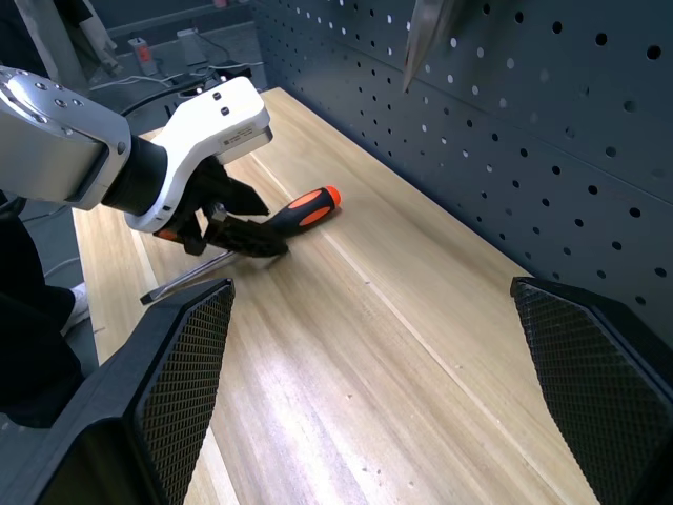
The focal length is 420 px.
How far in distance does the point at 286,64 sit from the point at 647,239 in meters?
0.465

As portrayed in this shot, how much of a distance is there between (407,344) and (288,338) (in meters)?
0.082

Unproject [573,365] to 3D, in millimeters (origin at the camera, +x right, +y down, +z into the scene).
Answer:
(46, 22, 79)

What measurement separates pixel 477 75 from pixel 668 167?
0.122m

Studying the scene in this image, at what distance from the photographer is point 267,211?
35.6 cm

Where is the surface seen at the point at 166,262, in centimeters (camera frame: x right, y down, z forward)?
(-14.5, 0.9, 36.5)

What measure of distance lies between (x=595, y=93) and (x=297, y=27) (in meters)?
0.357

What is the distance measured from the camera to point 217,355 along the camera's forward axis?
9.1 cm

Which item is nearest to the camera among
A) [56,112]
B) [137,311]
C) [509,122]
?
[56,112]

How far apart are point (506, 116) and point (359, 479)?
23.2 cm

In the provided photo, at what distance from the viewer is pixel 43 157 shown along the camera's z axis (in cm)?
21.4

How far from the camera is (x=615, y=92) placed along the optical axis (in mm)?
194

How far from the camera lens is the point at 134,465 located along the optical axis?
0.061 metres

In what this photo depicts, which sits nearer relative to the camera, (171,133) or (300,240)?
(171,133)

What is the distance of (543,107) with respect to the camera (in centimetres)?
23.2

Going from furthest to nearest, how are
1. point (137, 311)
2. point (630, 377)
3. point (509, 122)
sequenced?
point (137, 311), point (509, 122), point (630, 377)

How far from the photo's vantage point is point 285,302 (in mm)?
314

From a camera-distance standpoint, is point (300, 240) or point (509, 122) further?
point (300, 240)

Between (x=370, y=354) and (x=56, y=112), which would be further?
(x=370, y=354)

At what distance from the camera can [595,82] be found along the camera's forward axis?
20.0 cm

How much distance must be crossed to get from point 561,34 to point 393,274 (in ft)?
0.600

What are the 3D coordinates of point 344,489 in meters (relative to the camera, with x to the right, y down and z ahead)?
(0.007, 0.127, 0.221)

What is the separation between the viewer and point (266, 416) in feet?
0.835
